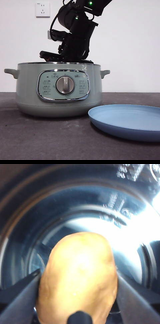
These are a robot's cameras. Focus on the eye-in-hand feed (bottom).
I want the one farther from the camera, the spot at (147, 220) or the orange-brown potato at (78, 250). the spot at (147, 220)
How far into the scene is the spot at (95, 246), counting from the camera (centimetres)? 10.5 cm
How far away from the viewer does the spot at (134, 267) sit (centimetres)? 16.4 cm
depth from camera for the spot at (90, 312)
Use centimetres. 9.3 cm
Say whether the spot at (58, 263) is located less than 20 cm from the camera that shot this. yep
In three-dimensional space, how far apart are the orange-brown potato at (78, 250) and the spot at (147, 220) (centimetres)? 9.1 cm
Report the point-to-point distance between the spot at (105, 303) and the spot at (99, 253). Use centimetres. 3.4 cm
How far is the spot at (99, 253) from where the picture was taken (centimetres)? 10.4 cm
